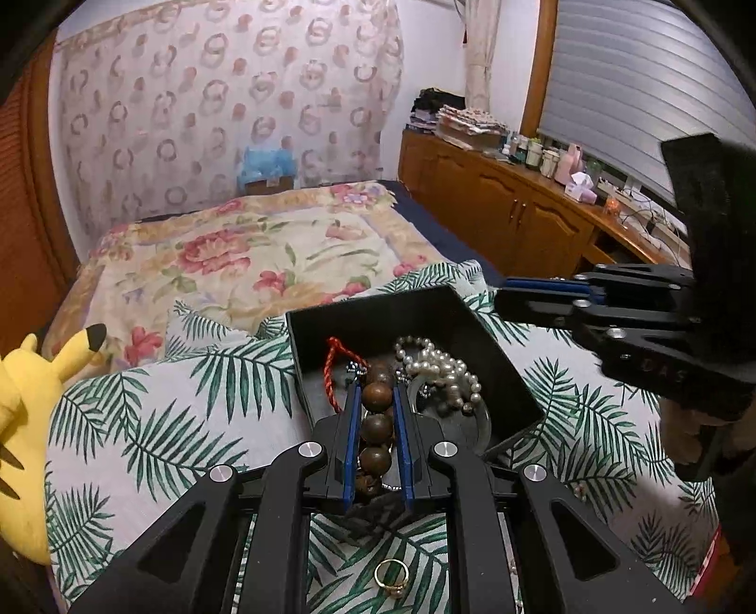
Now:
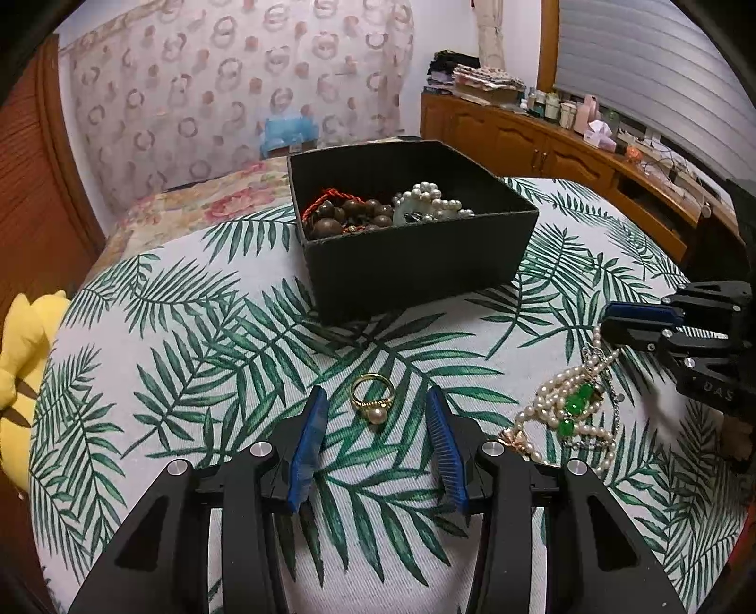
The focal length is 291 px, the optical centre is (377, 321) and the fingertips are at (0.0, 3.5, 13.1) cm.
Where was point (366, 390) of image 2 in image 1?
[385, 570]
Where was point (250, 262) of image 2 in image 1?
[254, 427]
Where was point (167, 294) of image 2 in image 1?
[168, 451]
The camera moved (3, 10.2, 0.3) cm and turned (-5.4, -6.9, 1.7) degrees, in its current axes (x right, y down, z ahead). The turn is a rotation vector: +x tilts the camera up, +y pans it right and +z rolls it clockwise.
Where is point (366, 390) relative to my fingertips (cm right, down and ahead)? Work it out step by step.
Same point in image 1: (385, 570)
Lens distortion: too large to triangulate
Estimated depth ≈ 13.3 cm
Right of the camera = (x - centre x) · depth / focal length = (366 - 377) · 13.3 / 291 = -0.5 cm
Down from the camera = (y - centre y) · depth / focal length = (390 - 321) · 13.3 / 291 = 3.2 cm
From the fingertips = (right, down, depth) - fingertips = (-0.5, 3.2, 13.3) - (0.0, 3.5, 13.1) = (-0.5, -0.3, 0.2) cm
If I closed now, would that point be between the fingertips? yes
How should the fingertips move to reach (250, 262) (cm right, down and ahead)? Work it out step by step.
Same point in image 1: (254, 427)
Lens distortion: too large to triangulate
Estimated depth ≈ 19.5 cm
Right of the camera ≈ -9.3 cm
Down from the camera ≈ -4.3 cm
From the fingertips = (right, down, depth) - fingertips = (-9.3, -4.3, 19.5) - (0.0, 3.5, 13.1) = (-9.3, -7.8, 6.4) cm
If I closed now, would that point be between the fingertips? no
